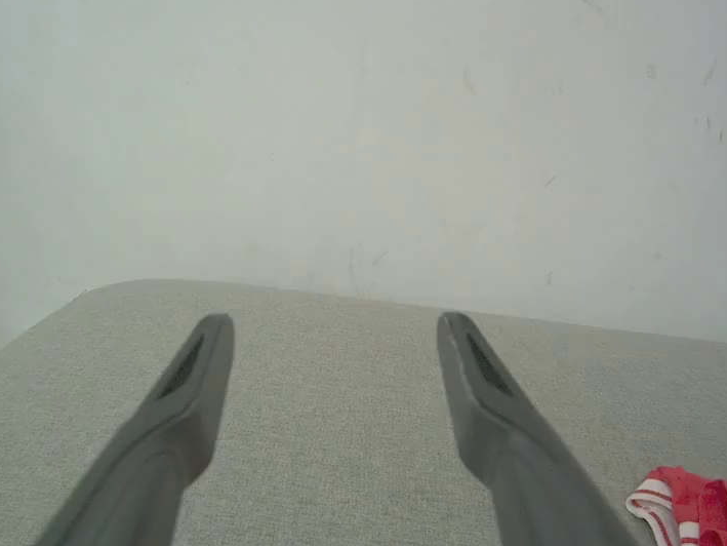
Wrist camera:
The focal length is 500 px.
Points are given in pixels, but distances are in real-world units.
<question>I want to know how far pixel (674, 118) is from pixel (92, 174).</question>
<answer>Approx. 0.73 m</answer>
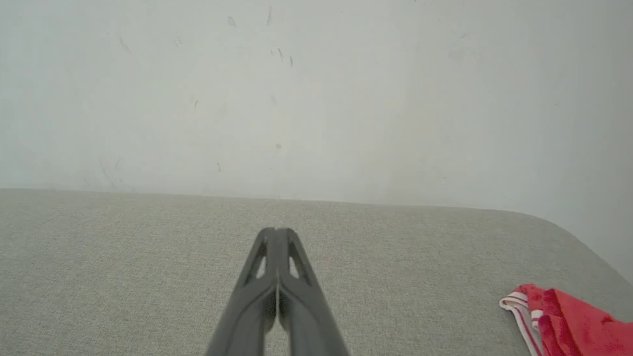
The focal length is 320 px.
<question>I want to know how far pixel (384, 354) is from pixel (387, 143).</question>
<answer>Approx. 0.40 m</answer>
